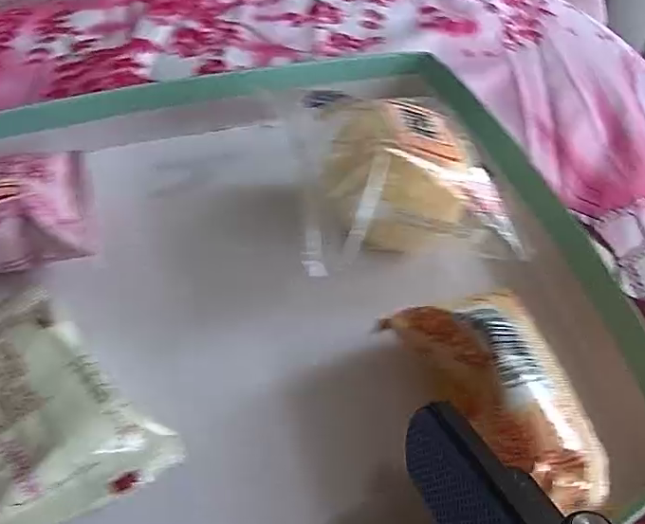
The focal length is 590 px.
camera to point (462, 71) distance pls
Give it in millimetres.
Answer: about 340mm
depth from camera for point (446, 312)
Give it in millimetres.
Answer: about 185mm
Distance from camera: which is greater, point (137, 355) or point (64, 366)?
Answer: point (137, 355)
Distance of point (111, 405) from the lens? Give it in millimetres.
Answer: about 162mm
Say how far point (462, 71) is from point (137, 355). Give it in millimetres.
Answer: about 258mm
What's the camera depth reading for point (115, 55)? Give it in millimetres.
Answer: about 289mm
Let me know the depth of point (255, 93). Give it in millimetres.
Answer: about 264mm
